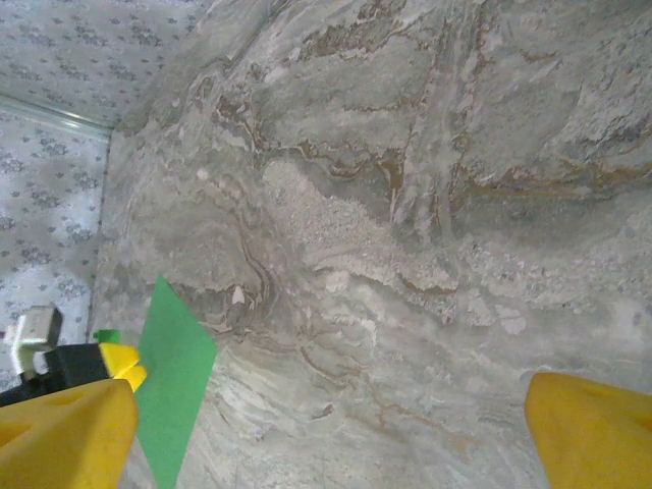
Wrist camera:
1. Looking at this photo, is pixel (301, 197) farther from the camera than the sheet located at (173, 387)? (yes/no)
no
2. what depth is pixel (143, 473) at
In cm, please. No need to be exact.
roughly 48 centimetres
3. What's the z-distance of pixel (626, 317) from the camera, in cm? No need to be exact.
roughly 16 centimetres
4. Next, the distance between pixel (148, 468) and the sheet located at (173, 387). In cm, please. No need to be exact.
roughly 11 centimetres
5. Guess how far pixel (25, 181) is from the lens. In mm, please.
roughly 752 millimetres
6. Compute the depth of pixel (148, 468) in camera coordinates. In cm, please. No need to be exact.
roughly 47 centimetres
